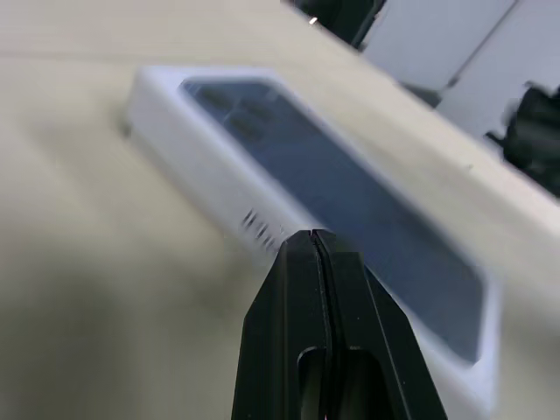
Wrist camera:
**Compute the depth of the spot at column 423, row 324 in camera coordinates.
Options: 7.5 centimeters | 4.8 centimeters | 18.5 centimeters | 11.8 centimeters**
11.8 centimeters

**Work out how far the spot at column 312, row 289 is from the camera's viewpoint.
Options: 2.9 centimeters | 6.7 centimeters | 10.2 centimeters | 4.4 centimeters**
6.7 centimeters

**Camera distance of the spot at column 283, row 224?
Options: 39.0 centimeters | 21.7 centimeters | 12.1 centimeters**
12.1 centimeters

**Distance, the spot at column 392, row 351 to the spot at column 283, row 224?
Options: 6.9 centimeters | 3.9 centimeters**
6.9 centimeters

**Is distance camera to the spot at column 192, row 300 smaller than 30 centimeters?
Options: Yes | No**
Yes

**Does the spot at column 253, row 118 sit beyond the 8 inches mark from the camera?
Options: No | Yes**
No

